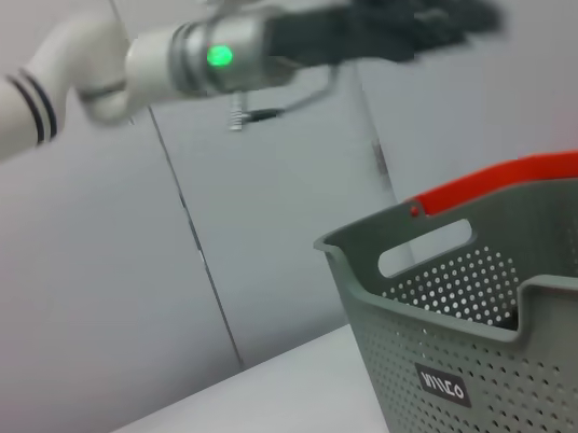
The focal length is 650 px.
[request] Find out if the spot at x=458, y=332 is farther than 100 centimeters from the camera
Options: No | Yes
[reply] No
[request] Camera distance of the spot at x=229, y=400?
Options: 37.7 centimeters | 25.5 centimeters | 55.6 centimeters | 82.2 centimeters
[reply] 82.2 centimeters
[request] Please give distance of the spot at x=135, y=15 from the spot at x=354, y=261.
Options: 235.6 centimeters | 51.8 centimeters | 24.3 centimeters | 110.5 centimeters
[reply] 51.8 centimeters
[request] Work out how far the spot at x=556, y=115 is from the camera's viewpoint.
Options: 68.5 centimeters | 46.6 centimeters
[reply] 68.5 centimeters
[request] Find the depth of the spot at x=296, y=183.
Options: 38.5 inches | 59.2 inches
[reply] 38.5 inches
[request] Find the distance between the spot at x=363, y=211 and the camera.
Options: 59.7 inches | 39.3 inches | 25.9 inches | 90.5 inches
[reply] 39.3 inches
